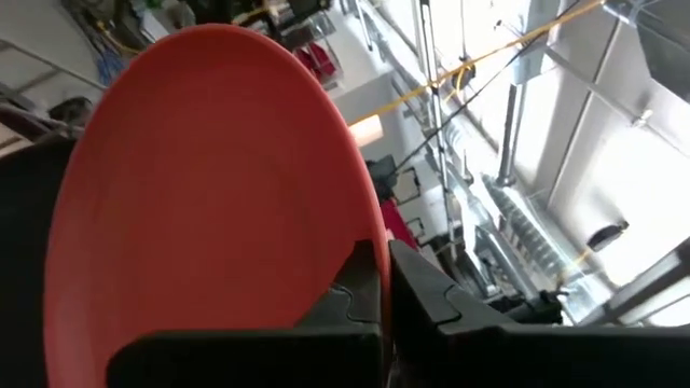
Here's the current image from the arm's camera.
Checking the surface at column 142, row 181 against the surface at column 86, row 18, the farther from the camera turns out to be the surface at column 86, row 18.
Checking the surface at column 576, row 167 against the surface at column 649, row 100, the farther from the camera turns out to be the surface at column 576, row 167.
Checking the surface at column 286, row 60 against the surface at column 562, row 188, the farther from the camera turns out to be the surface at column 562, row 188.
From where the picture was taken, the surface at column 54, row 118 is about 1.3 feet away.
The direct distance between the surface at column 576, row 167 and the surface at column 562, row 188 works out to 1.2 feet.
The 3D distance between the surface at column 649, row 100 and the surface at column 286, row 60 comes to 10.3 feet.
